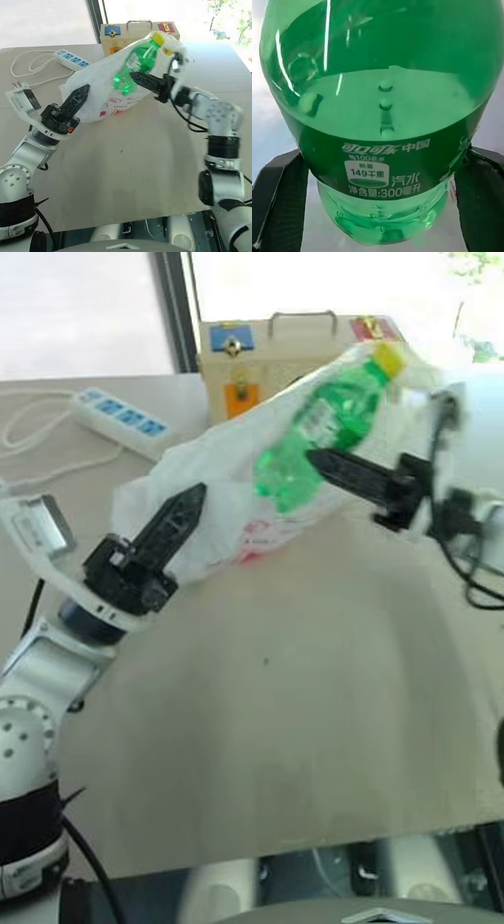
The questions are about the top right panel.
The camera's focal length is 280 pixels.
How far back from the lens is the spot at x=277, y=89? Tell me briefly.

Estimated at 7.3 centimeters.

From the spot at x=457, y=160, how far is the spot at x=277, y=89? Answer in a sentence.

I'd say 5.3 centimeters.

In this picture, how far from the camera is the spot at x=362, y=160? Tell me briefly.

Somewhere near 6.8 centimeters.

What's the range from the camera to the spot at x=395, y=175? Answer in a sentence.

That's 7.2 centimeters.

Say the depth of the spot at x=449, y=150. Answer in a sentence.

The camera is 7.3 centimeters from the spot at x=449, y=150.

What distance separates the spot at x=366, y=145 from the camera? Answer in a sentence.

It's 6.4 centimeters away.

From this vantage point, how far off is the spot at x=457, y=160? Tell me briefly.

8.1 centimeters or so.

